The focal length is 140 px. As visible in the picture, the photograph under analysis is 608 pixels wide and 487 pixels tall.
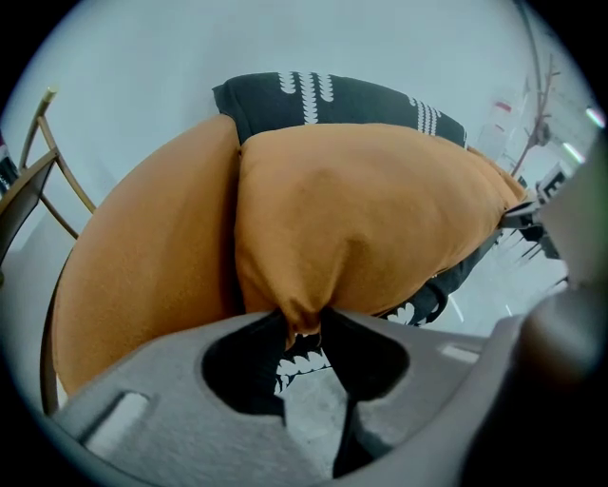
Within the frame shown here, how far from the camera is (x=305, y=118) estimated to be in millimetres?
386

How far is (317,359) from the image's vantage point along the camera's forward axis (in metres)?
0.151

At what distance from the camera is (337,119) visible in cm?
40.7

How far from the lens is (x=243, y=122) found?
0.332m

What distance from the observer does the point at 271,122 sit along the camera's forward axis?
368 millimetres

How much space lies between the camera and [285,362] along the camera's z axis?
0.147 m

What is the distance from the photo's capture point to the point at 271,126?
0.377 meters
